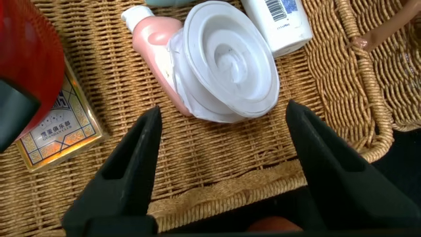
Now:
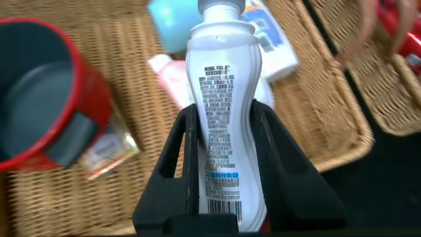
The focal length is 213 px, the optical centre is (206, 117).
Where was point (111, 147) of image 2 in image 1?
[64, 127]
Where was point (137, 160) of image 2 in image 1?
[101, 146]
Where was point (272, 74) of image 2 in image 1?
[279, 49]
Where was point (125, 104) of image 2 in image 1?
[86, 70]
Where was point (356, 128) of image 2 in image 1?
[374, 125]
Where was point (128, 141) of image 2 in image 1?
[89, 120]
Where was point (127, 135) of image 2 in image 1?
[87, 112]
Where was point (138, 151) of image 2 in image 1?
[102, 135]
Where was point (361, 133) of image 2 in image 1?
[380, 132]
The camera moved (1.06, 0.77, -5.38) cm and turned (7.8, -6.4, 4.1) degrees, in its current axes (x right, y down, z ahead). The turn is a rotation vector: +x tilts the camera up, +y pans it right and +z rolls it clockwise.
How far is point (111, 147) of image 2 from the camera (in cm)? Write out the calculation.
Same point in image 1: (64, 127)
Lens distortion: small
Corrected for the turn = (64, 127) rotated by (-7.8, 6.4, -4.1) degrees = (96, 164)
Disparity in y = 164 − 147 = 17 px
Pixels from centre = 164 − 117 = 47 px
Depth = (focal length × move down − pixels from centre × move ahead) / disparity = (213 × 0.77 − 47 × (-5.38)) / 17 = (164.01 − (-252.86)) / 17 = 416.87 / 17 = 24.5 cm
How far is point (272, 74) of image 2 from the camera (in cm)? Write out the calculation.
Same point in image 1: (279, 49)
Lens distortion: small
Corrected for the turn = (279, 49) rotated by (-7.8, 6.4, -4.1) degrees = (299, 72)
Disparity in x = 299 − 272 = 27 px
Pixels from centre = 299 − 206 = 93 px
Depth = (focal length × move right − pixels from centre × move ahead) / disparity = (213 × 1.06 − 93 × (-5.38)) / 27 = (225.78 − (-500.34)) / 27 = 726.12 / 27 = 26.9 cm
